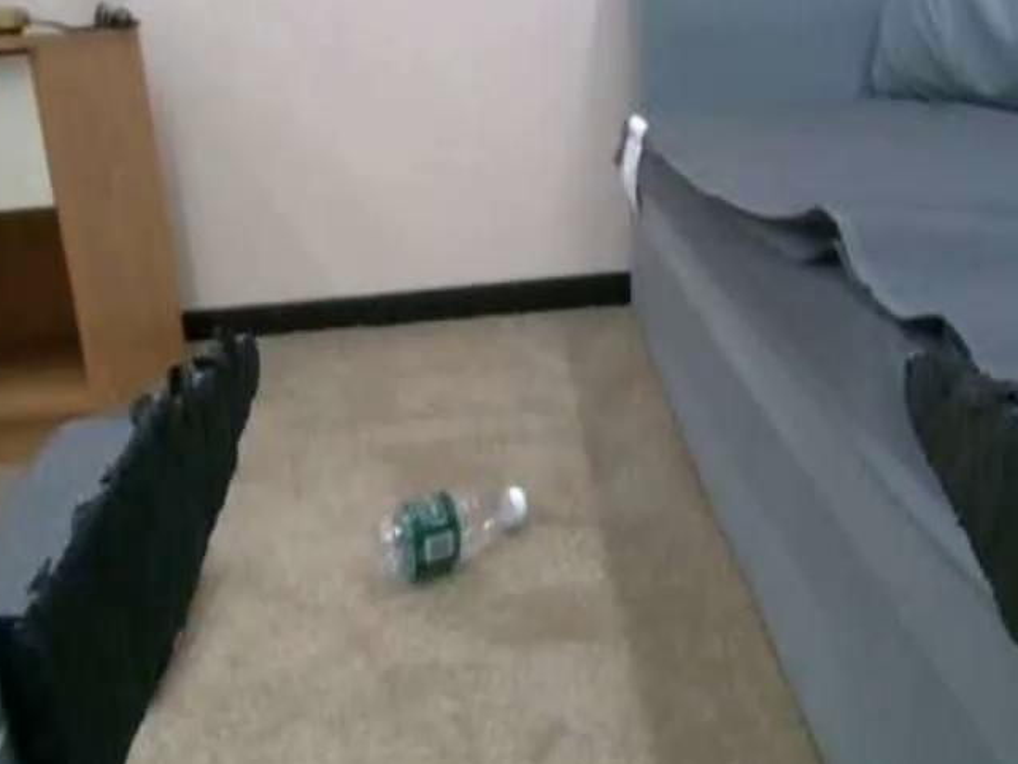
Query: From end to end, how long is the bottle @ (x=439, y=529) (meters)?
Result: Maybe 0.176 m.
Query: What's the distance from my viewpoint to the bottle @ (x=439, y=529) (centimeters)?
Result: 82.8 cm from the camera.
